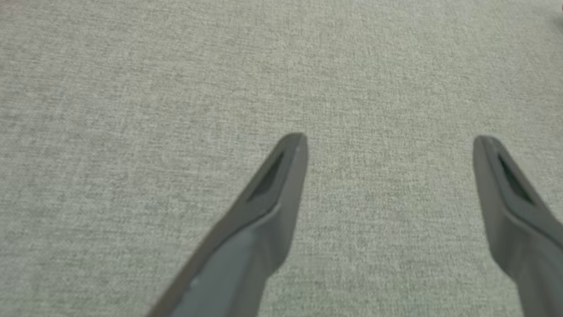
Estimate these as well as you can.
[request] Do you think the point at 493,110 or the point at 165,199 is closer to the camera? Reply in plain English.
[reply] From the camera's viewpoint, the closer of the point at 493,110 and the point at 165,199 is the point at 165,199.
[request] Range to the point at 453,287? Reply in plain English.
[reply] The camera sees the point at 453,287 at a depth of 151 millimeters.
[request] Estimate the real-world distance between the point at 165,199 and the point at 8,212. Reply in plain English.
[reply] Taking depth into account, the point at 165,199 and the point at 8,212 are 47 millimeters apart.
[request] Find the depth of the point at 8,212. Reply in plain English.
[reply] The z-distance from the camera to the point at 8,212 is 155 millimeters.
[request] I'd like the distance from the camera to the point at 120,131. Reply in plain English.
[reply] Along the camera's viewing axis, the point at 120,131 is 177 millimeters out.
[request] How far off is the point at 201,309 from whoever took this picture? Reply in plain English.
[reply] The estimated depth of the point at 201,309 from the camera is 70 millimeters.
[request] How distant is the point at 201,309 from the point at 453,287? Reply in plain English.
[reply] The distance of the point at 453,287 from the point at 201,309 is about 115 millimeters.
[request] How far is it from the point at 120,131 over to the point at 493,110? Reply in plain English.
[reply] The distance separating the point at 120,131 and the point at 493,110 is roughly 178 millimeters.
